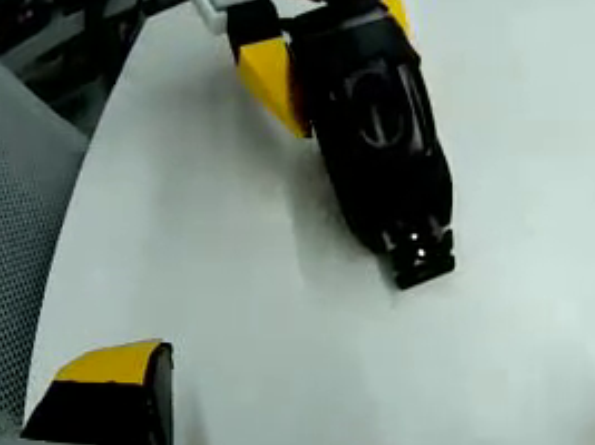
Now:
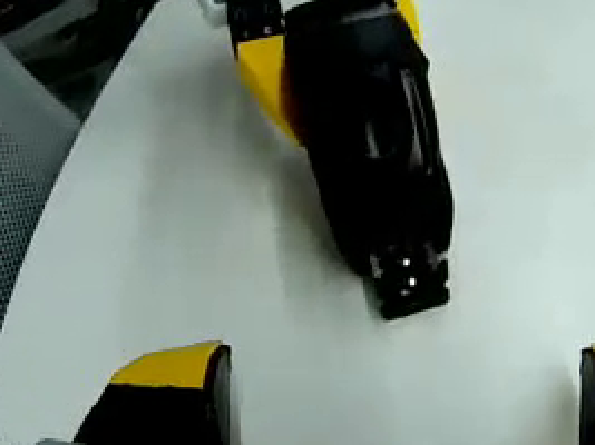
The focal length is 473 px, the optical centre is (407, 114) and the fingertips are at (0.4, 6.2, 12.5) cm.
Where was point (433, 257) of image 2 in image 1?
[438, 229]
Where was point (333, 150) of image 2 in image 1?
[340, 141]
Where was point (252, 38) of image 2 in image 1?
[252, 42]
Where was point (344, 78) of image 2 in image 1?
[345, 76]
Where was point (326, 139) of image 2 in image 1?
[333, 131]
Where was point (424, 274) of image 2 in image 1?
[431, 245]
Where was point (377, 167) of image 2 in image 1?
[382, 155]
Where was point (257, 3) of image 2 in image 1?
[255, 10]
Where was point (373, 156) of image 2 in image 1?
[379, 145]
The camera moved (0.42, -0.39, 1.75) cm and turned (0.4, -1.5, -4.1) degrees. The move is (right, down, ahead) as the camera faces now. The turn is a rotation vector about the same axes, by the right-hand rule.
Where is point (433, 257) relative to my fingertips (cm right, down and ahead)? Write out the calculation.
Match in image 1: (438, 229)
Lens distortion: too large to triangulate
Depth by eye: about 16.2 cm
Right of the camera: about 0.9 cm
Down from the camera: about 5.1 cm
From the fingertips = (right, down, depth) - fingertips = (0.9, 5.1, 16.2) - (0.4, 6.2, 12.5) = (0.5, -1.1, 3.7) cm
Between the fingers? no
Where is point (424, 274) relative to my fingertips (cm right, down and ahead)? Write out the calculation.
Match in image 1: (431, 245)
Lens distortion: too large to triangulate
Depth by eye: about 15.8 cm
Right of the camera: about 0.6 cm
Down from the camera: about 5.6 cm
From the fingertips = (right, down, depth) - fingertips = (0.6, 5.6, 15.8) - (0.4, 6.2, 12.5) = (0.2, -0.6, 3.3) cm
Between the fingers? no
